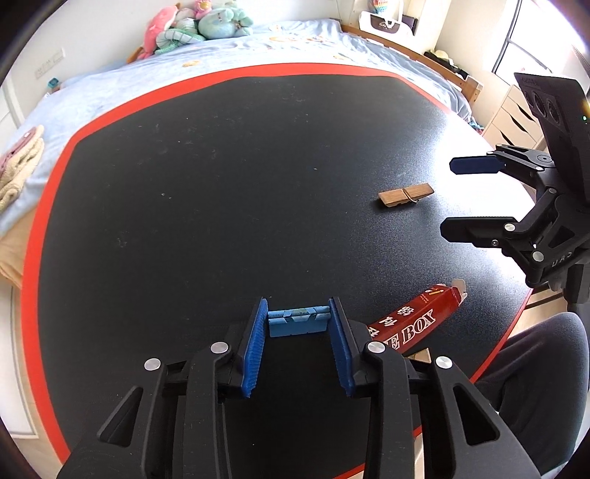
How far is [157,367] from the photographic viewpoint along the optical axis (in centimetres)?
6.0

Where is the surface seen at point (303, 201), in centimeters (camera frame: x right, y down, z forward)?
(0.4, -3.6, 16.5)

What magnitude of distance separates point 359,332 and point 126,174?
0.766 ft

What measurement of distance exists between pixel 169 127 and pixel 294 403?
0.285 m

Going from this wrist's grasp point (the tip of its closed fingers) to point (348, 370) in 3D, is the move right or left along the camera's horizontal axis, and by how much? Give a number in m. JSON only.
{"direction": "right", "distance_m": 0.018}

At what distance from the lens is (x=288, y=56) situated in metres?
0.528

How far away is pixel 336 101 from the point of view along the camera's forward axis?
0.254 metres

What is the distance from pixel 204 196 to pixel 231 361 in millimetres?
128

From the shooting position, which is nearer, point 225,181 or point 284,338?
point 284,338

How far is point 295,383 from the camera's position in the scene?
108 mm

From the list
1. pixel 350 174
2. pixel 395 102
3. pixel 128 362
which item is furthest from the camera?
pixel 395 102

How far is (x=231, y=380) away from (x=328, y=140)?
0.702ft

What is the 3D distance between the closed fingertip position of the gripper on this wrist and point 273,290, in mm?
18

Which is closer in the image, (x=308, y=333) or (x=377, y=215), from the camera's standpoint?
(x=308, y=333)

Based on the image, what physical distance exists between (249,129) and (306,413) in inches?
9.47

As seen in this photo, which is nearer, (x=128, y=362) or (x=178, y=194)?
(x=128, y=362)

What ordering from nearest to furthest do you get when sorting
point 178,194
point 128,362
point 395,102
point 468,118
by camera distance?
point 128,362 → point 178,194 → point 395,102 → point 468,118

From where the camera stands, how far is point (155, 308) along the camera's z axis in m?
0.118

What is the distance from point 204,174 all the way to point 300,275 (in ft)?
0.379

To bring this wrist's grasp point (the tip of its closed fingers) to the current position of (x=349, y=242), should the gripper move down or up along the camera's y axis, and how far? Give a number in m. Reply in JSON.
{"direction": "up", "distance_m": 0.040}

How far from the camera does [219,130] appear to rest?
7.88 inches

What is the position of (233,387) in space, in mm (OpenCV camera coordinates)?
(-21, 44, 62)

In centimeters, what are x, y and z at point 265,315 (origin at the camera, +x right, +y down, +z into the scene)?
(-1.6, 3.3, 11.0)

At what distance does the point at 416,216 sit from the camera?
17.1 cm

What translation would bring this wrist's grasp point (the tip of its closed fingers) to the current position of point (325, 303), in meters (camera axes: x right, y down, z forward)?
(0.017, -0.003, 0.001)

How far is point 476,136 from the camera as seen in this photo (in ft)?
0.964

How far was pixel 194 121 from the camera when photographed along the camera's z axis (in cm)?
20.8
